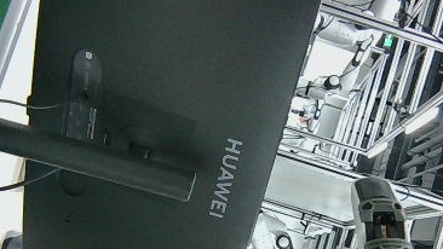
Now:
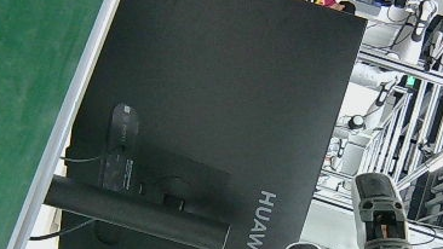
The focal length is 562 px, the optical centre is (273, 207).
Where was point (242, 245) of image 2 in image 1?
[209, 194]
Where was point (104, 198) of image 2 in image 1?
[67, 146]
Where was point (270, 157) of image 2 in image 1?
[236, 104]
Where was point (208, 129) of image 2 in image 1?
[172, 76]
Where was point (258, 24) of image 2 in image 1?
out of view
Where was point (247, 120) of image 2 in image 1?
[212, 66]
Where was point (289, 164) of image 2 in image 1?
[255, 112]
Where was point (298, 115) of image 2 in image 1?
[263, 60]
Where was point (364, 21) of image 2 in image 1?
out of view
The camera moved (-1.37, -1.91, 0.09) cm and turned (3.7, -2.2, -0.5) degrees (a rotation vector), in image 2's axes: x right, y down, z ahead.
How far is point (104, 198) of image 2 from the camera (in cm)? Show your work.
In image 1: (67, 146)
Lens distortion: small
With the camera's turn undone = (67, 146) rotated by (-3.7, 2.2, 0.5) degrees = (92, 181)
Disparity in y = 181 - 198 = -17 px
Pixels from centre = 181 - 207 = -26 px
Depth = (focal length × move down - pixels from centre × move ahead) / disparity = (562 × (-1.91) - (-26) × 0.09) / (-17) = (-1073.42 - (-2.34)) / (-17) = -1071.08 / (-17) = 63.0 cm
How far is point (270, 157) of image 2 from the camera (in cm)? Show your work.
In image 1: (236, 104)
Lens distortion: small
With the camera's turn undone = (236, 104) rotated by (-3.7, 2.2, 0.5) degrees = (259, 141)
Disparity in y = 141 - 157 = -16 px
Pixels from centre = 141 - 207 = -66 px
Depth = (focal length × move down - pixels from centre × move ahead) / disparity = (562 × (-1.91) - (-66) × 0.09) / (-16) = (-1073.42 - (-5.94)) / (-16) = -1067.48 / (-16) = 66.7 cm
